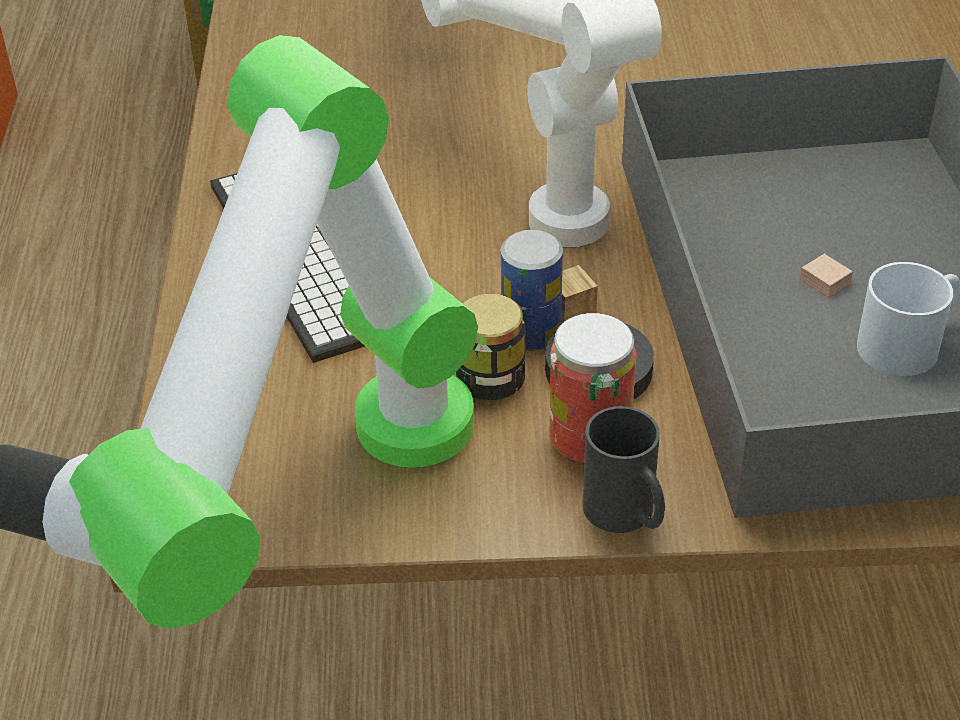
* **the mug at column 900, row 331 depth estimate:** 1.64 m
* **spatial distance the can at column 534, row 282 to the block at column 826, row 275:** 0.36 m
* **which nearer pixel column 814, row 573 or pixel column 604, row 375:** pixel column 604, row 375
